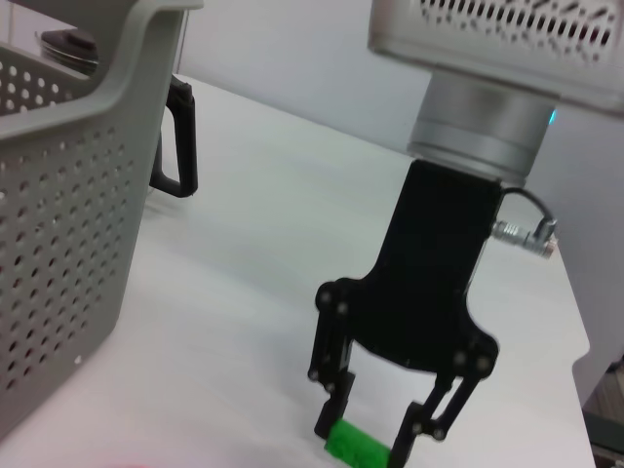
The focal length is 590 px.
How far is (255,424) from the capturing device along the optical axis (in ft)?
1.054

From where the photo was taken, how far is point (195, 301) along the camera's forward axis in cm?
40.5

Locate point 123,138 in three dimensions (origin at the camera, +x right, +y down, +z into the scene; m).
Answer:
(-0.079, -0.043, 0.261)

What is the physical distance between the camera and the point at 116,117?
0.247m

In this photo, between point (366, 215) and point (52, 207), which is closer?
point (52, 207)

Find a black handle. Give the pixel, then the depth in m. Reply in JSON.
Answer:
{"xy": [187, 136], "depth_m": 0.465}

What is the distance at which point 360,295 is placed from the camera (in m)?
0.272

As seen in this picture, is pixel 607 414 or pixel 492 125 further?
pixel 607 414

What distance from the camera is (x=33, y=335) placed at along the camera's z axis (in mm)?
253

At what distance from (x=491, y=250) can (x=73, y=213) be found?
0.493 m

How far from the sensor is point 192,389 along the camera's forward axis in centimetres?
33.1

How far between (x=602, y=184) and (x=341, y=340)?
676 mm

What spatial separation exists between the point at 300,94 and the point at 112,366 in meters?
0.624

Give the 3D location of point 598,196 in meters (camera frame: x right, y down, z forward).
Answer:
(0.404, -0.058, 0.829)

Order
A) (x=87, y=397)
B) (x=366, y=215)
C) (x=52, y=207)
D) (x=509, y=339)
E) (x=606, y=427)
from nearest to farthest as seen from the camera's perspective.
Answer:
1. (x=52, y=207)
2. (x=87, y=397)
3. (x=509, y=339)
4. (x=366, y=215)
5. (x=606, y=427)

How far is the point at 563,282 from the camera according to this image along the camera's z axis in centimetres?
62.0

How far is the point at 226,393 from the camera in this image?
33.6 centimetres

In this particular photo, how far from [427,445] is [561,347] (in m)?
0.206
